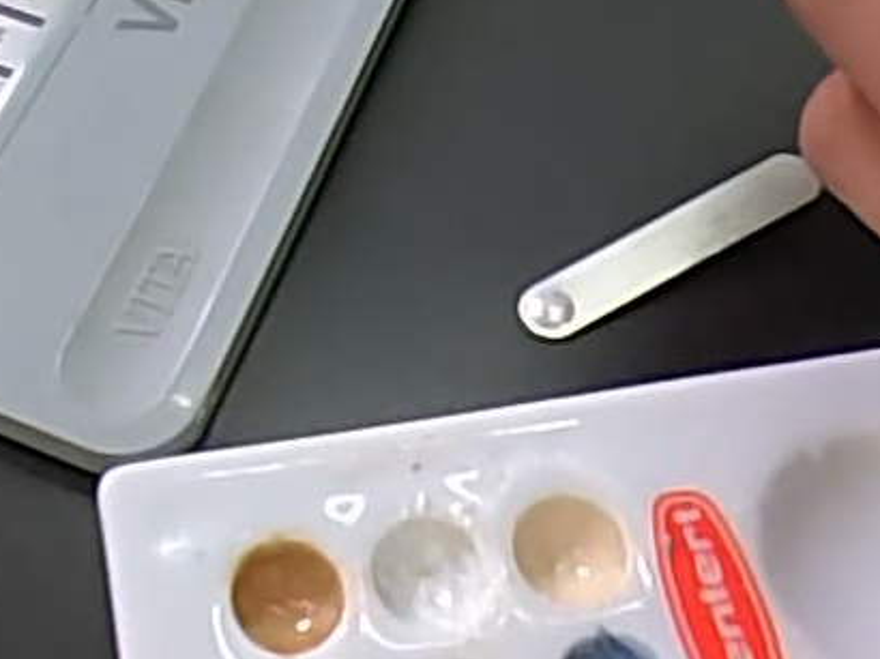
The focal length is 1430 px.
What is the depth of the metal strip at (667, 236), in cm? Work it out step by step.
Edges: (524, 328), (810, 170)
Real size ≈ 3.7 cm
Apparent size = sqrt((810 - 524)^2 + (328 - 170)^2) = 327 px
Depth = focal length * real size / apparent size = 1430 * 3.7 / 327 = 16.2 cm
